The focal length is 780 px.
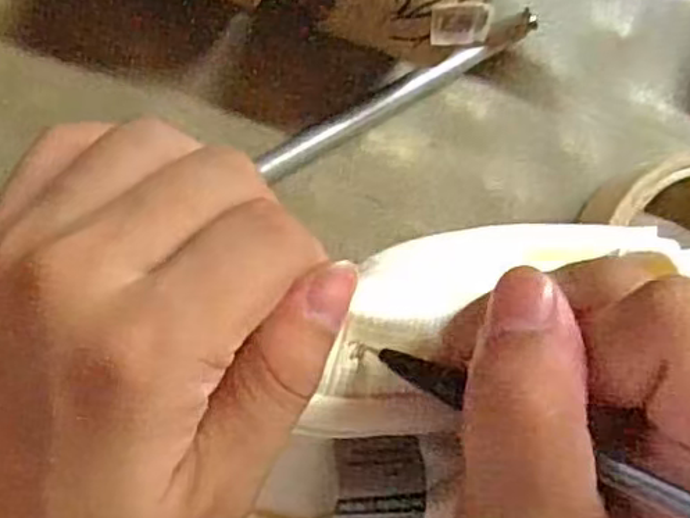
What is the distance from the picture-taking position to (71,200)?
0.547 ft

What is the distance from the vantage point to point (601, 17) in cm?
28.4

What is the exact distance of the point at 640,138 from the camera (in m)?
0.289

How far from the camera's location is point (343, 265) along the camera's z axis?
17.3cm

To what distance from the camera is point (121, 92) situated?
0.743ft

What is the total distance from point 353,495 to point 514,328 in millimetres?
64

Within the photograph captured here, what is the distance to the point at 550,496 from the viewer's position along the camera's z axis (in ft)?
0.496

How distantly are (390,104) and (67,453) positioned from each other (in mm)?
152

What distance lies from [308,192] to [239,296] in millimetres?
95

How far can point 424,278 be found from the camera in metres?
0.202

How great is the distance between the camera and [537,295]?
15.9cm

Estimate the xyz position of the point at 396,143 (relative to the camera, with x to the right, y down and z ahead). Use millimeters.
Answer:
(15, -38, 255)

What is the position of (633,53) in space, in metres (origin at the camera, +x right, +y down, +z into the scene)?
(0.101, -0.075, 0.290)

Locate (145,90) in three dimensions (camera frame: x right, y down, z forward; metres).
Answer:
(-0.062, -0.052, 0.229)

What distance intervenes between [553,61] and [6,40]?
182 millimetres

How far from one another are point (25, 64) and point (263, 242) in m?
0.111

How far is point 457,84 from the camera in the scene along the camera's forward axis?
0.263m
